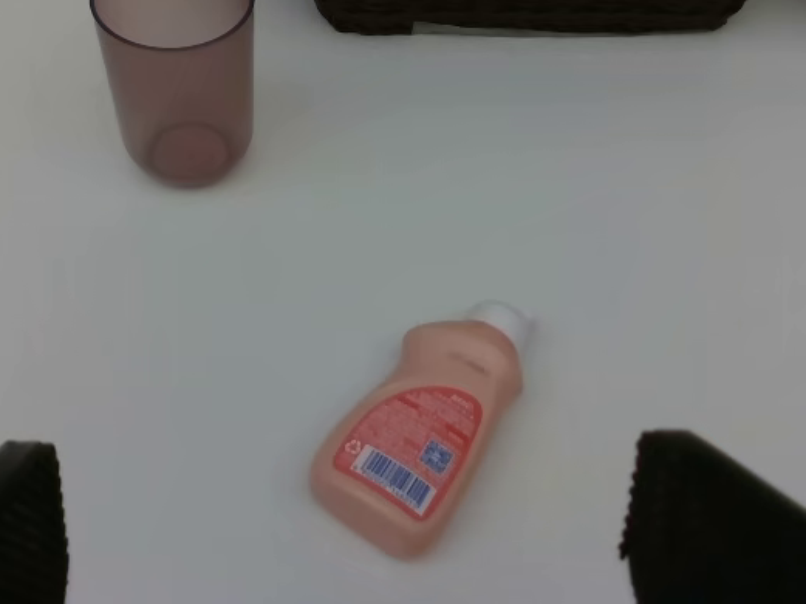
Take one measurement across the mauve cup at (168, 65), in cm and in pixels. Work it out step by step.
Physical span ≈ 6.4 cm
Edges: (105, 65), (252, 65)
Apparent span = 252 − 105 = 147 px
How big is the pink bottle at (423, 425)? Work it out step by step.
Physical span ≈ 11.5 cm
Edges: (355, 529), (505, 303)
Apparent span = √((505 − 355)² + (529 − 303)²) = 271 px
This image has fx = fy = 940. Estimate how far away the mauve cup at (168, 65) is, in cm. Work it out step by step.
Distance = focal length × physical span / apparent span = 940 × 6.4 / 147 = 40.9 cm
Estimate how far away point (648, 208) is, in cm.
47.2
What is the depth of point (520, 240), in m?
0.457
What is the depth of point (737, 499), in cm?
9.8
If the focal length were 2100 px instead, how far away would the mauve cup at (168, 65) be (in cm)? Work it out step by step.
Distance = focal length × physical span / apparent span = 2100 × 6.4 / 147 = 91.4 cm
